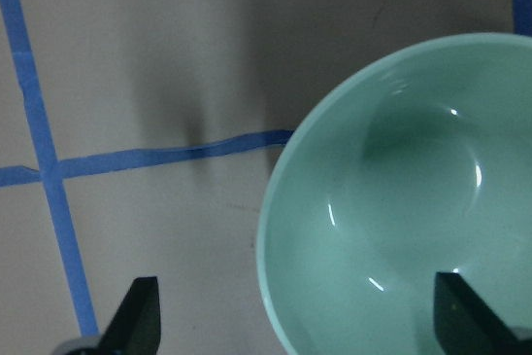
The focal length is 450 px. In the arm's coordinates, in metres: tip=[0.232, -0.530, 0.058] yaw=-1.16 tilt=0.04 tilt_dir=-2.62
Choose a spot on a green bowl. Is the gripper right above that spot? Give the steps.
Green bowl: at (425, 169)
Spot straight below the gripper: (290, 264)
Offset right in the image ≈ 0.069 m
Offset up in the image ≈ 0.025 m
Image right, in the arm's axes = (cos(yaw), sin(yaw)) = (cos(-1.16), sin(-1.16)) = (0.399, -0.917)
Image up, in the arm's axes = (-sin(yaw), cos(yaw)) = (0.917, 0.399)
Move = offset right × image right + offset up × image up = 0.069 × (0.399, -0.917) + 0.025 × (0.917, 0.399) = (0.050, -0.053) m
Target = tip + move = (0.232, -0.530) + (0.050, -0.053) = (0.282, -0.583) m
Length of the move = √(0.050² + (-0.053)²) = 0.073 m
Lined up (within 0.02 m)? 0.073 ≥ 0.02, so no
